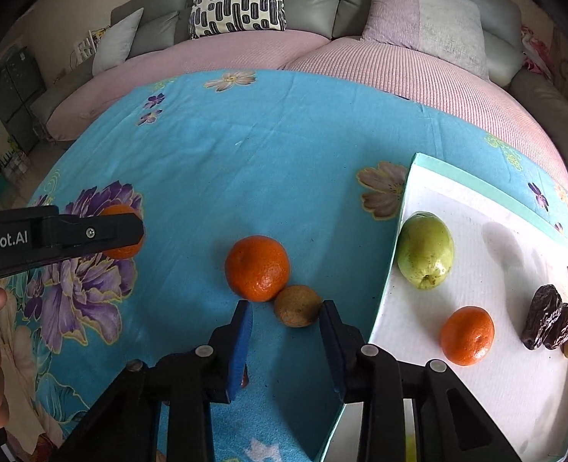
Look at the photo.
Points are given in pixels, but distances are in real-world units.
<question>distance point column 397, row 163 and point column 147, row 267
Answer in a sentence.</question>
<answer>My estimate is 23.2cm.</answer>
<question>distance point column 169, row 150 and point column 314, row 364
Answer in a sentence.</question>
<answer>My estimate is 24.7cm.</answer>
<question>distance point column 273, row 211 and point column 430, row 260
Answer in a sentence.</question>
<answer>My estimate is 11.3cm.</answer>
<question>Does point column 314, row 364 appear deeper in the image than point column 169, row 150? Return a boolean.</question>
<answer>False</answer>
